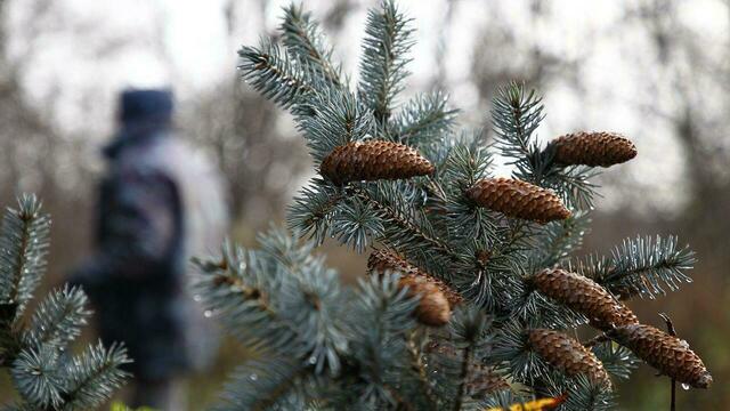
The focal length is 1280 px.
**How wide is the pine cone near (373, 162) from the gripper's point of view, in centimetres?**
About 3.1 centimetres.

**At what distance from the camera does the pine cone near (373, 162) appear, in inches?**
About 40.1 inches from the camera.

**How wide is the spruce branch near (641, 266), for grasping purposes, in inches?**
2.0 inches wide.

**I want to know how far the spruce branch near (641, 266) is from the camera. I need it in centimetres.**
I'd estimate 112.7 centimetres.

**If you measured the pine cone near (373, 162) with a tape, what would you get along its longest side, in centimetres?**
8.5 centimetres.

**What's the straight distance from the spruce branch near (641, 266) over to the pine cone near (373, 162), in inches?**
Looks like 10.8 inches.

